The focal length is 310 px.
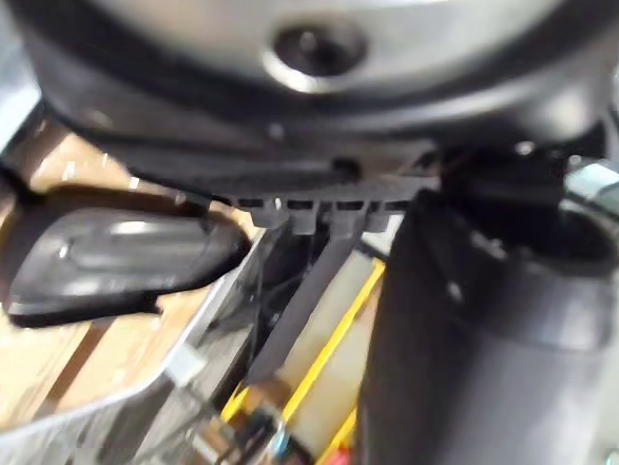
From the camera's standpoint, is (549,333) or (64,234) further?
(64,234)

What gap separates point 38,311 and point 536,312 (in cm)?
39.8

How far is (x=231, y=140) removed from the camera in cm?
5.4

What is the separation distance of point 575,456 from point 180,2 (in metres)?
0.09

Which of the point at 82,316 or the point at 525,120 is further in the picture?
the point at 82,316

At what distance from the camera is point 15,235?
266mm

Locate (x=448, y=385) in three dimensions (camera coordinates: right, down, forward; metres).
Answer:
(0.023, 0.026, 0.051)

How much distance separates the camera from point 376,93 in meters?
0.05

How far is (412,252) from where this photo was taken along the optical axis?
59mm

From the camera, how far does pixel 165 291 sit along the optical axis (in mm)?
433

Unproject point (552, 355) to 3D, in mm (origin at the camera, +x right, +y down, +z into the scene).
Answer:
(35, 18, 43)

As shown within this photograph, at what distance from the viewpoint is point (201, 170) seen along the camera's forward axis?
0.06 metres

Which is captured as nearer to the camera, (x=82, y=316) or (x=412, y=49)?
(x=412, y=49)

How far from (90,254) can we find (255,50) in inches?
13.51

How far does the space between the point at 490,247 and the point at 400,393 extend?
0.03 m

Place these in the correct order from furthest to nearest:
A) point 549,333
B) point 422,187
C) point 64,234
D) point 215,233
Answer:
1. point 215,233
2. point 64,234
3. point 422,187
4. point 549,333

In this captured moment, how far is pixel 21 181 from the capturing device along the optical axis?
27.1cm

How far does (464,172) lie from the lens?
56 mm

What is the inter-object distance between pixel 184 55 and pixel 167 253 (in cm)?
38.3

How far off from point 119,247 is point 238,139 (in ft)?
1.11

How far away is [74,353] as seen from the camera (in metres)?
0.40

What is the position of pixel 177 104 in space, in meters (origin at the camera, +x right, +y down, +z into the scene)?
(-0.020, -0.019, 0.050)

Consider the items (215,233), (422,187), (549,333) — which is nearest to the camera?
(549,333)
